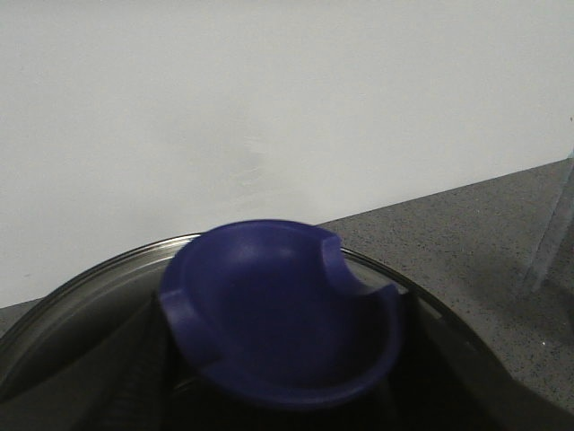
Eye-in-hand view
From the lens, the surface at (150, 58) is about 12.5in away.
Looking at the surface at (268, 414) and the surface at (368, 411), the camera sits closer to the surface at (268, 414).
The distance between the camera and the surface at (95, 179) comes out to 13.4in.
